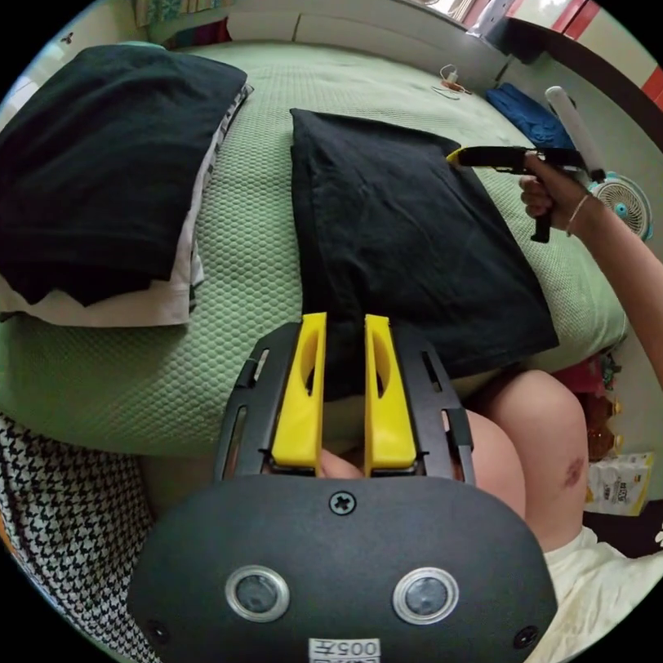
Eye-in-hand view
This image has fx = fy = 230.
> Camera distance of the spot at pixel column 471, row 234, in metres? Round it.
Around 0.23 metres.
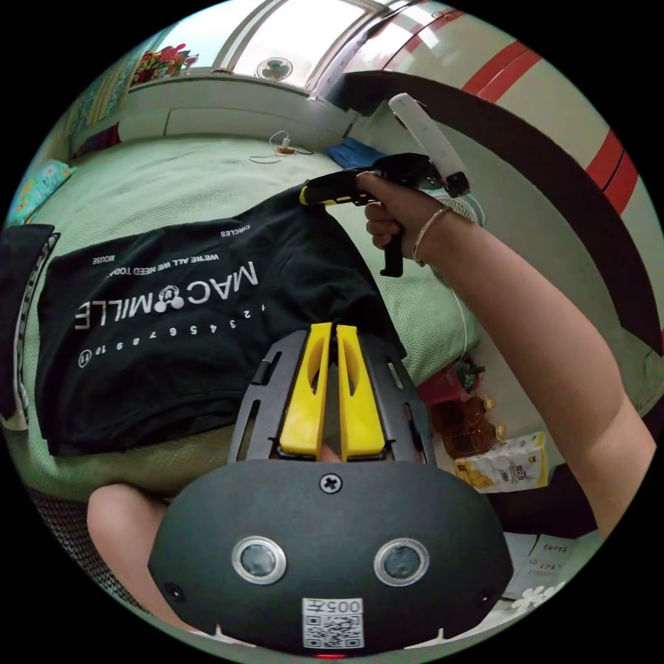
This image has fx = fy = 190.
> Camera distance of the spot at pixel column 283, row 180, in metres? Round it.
Around 0.57 metres.
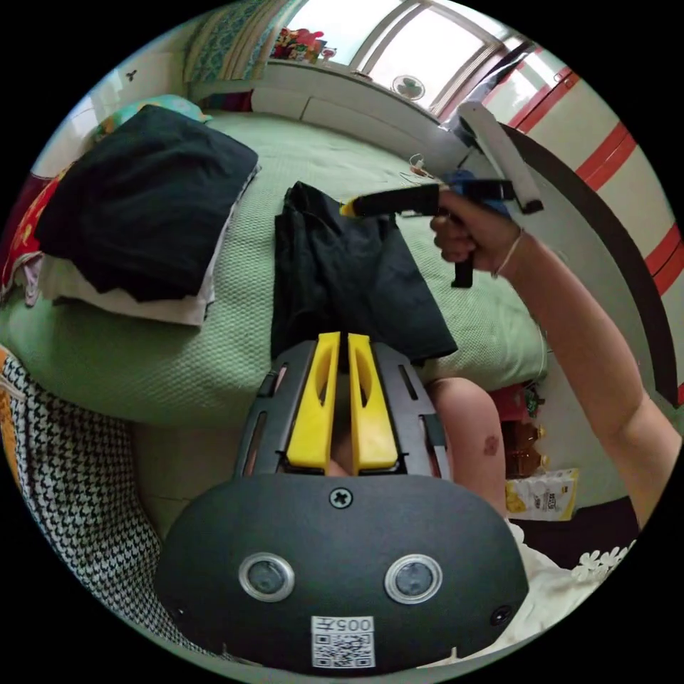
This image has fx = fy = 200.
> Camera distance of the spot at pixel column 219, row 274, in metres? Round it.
Around 0.25 metres.
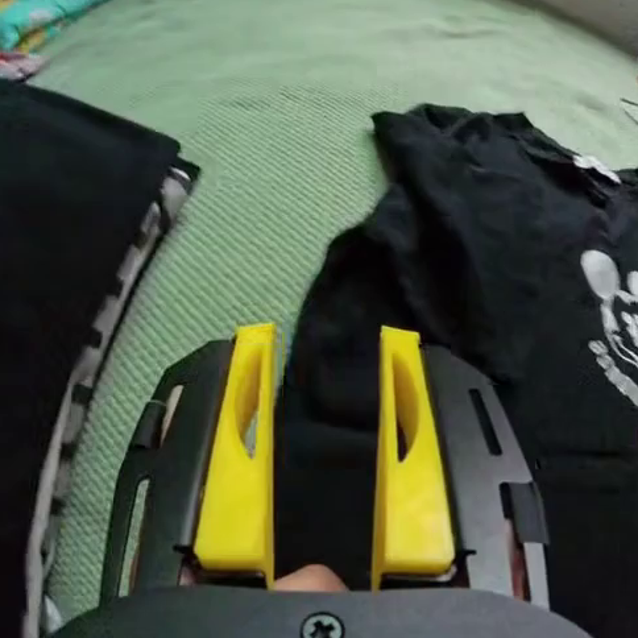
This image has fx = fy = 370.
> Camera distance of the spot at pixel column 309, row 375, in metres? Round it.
Around 0.24 metres.
